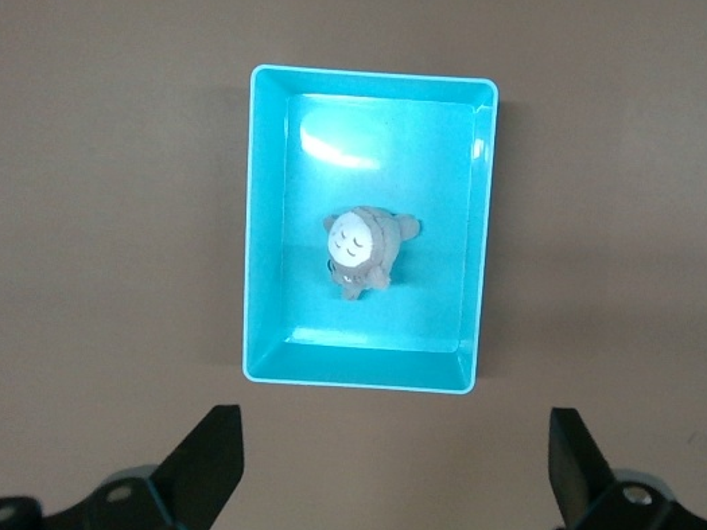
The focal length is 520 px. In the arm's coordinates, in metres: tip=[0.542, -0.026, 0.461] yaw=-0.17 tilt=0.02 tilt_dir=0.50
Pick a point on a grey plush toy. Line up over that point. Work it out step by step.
Grey plush toy: pixel (365, 236)
Where the gripper would land: (415, 263)
Gap right in the picture ≈ -0.050 m
Gap up in the picture ≈ 0.039 m
Picture right, in the arm's axes = (cos(yaw), sin(yaw)) = (cos(-0.17), sin(-0.17)) = (0.986, -0.169)
Picture up, in the arm's axes = (-sin(yaw), cos(yaw)) = (0.169, 0.986)
Move = gap right · picture right + gap up · picture up = -0.050 · (0.986, -0.169) + 0.039 · (0.169, 0.986) = (-0.043, 0.047) m
Goal = tip + move = (0.542, -0.026) + (-0.043, 0.047) = (0.499, 0.021) m
Distance to move = √((-0.043)² + 0.047²) = 0.064 m
Lined up already (within 0.02 m)? 0.064 ≥ 0.02, so no
